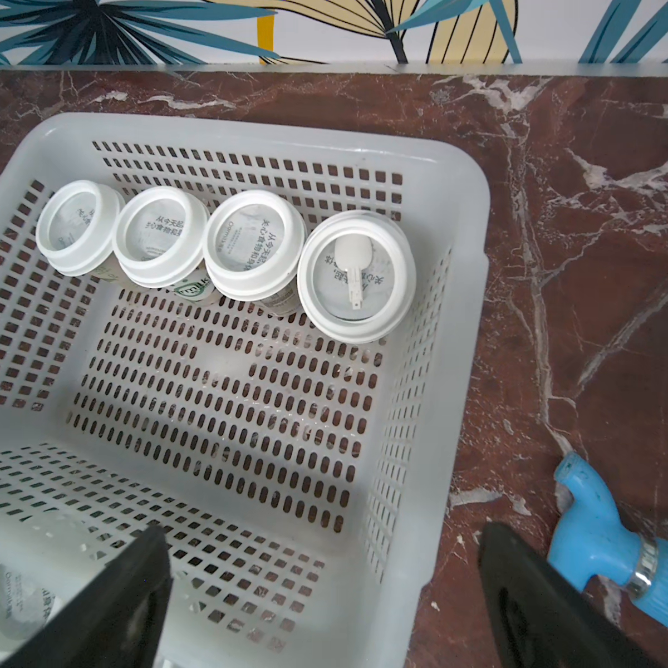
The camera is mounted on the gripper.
Input: Forward distance along the approach axis, fingertips to the basket @ (259, 129)?
Output: I'd say 20.8 cm.
Input: Forward distance along the approach axis, fingertips to the blue nozzle @ (596, 538)?
Output: I'd say 7.7 cm.
Input: how far left-right is the basket @ (259, 129) relative to the hand
Output: Should be 4.2 cm to the left.
Input: How far left/right must the TCP travel to sit in line with the blue nozzle @ (596, 538)?
Output: From here, 15.3 cm to the right.
